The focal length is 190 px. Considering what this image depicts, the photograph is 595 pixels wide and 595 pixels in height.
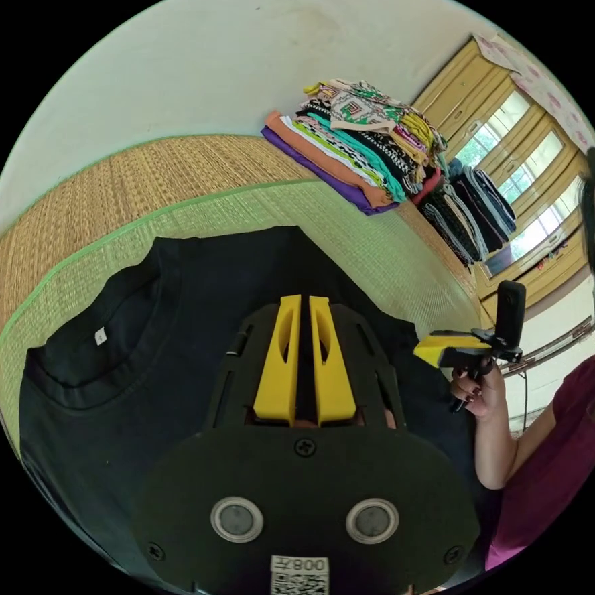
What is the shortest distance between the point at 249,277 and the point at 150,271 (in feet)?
0.501

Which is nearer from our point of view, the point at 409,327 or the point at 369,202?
the point at 409,327

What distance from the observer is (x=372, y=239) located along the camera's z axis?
1.764 feet

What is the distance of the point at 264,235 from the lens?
349 millimetres

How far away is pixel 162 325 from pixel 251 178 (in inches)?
16.81

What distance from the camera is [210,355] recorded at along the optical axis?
0.218 meters

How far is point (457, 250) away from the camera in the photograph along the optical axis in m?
0.975

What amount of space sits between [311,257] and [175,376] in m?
0.300

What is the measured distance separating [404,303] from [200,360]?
47.4cm

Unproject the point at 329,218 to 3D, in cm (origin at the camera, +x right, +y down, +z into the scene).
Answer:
(8.6, -21.9, 49.1)

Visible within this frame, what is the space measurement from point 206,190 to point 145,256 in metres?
0.217

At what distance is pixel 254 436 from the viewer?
0.159ft

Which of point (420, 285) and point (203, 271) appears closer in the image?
point (203, 271)

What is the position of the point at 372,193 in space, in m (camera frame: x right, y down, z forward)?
(0.242, -0.344, 0.541)

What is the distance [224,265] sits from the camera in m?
0.284

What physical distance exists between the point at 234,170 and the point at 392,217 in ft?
2.188

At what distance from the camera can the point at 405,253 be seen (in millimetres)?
604

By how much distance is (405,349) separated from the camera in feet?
1.131

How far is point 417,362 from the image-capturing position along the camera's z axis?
34.5 cm

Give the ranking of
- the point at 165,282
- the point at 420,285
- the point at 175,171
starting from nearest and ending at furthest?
1. the point at 165,282
2. the point at 175,171
3. the point at 420,285

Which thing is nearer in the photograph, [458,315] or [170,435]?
[170,435]

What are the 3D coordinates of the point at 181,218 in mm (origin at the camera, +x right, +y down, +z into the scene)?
(-216, -148, 299)

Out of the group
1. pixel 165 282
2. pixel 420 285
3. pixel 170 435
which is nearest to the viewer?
pixel 170 435
